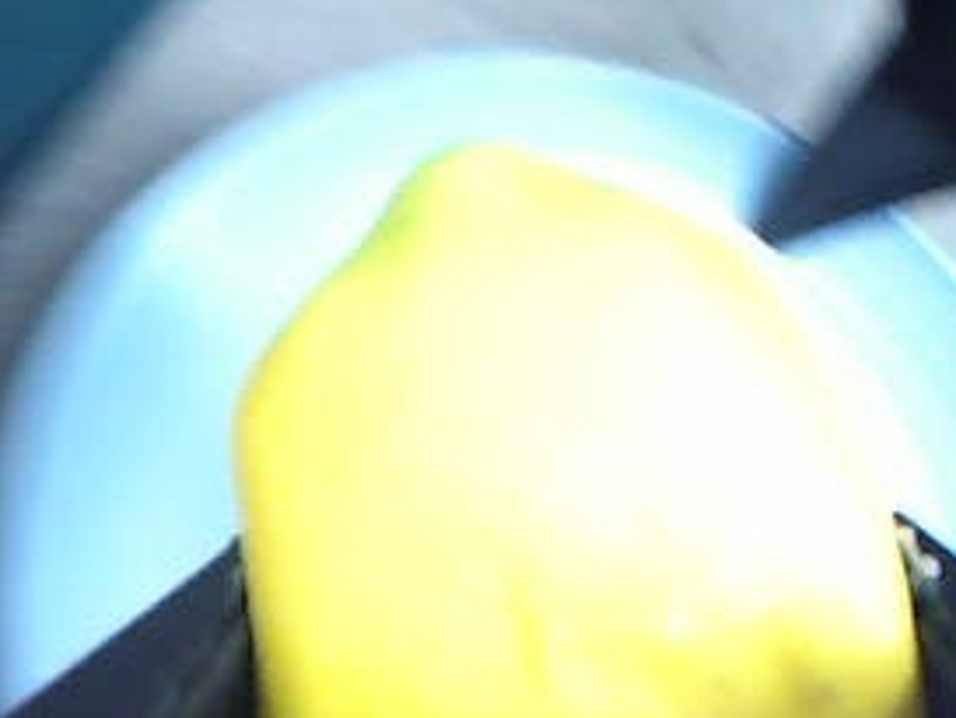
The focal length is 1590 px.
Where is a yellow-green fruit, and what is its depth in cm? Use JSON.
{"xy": [583, 635], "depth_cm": 10.1}
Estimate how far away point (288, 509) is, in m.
0.111
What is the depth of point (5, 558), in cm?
33.1
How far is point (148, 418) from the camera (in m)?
0.355
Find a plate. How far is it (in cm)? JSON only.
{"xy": [110, 495], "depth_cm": 34.6}
